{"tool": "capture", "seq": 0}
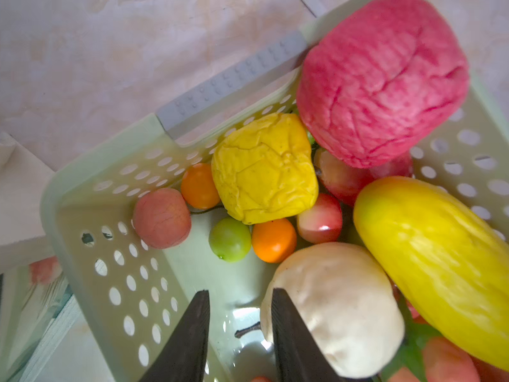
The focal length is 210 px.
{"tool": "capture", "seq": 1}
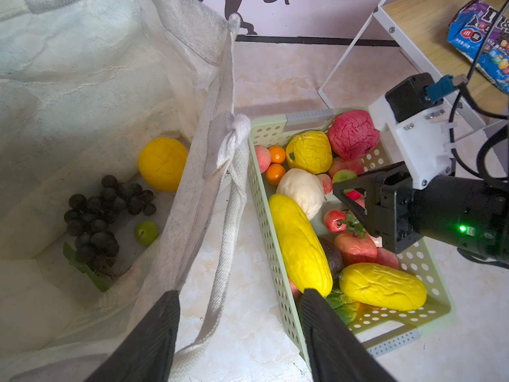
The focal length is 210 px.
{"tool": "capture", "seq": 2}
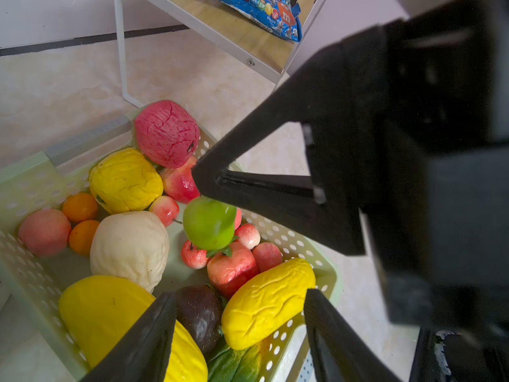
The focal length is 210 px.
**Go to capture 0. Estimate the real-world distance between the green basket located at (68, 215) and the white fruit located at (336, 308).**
144 mm

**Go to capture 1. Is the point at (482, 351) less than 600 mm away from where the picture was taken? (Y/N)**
Y

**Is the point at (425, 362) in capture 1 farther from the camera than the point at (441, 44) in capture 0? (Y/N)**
Y

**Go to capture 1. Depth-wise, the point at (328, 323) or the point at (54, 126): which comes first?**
The point at (328, 323)

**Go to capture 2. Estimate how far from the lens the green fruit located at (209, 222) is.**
113 mm

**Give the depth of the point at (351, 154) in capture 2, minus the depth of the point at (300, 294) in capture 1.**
-210 mm

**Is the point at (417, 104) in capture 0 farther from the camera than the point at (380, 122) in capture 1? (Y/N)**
N

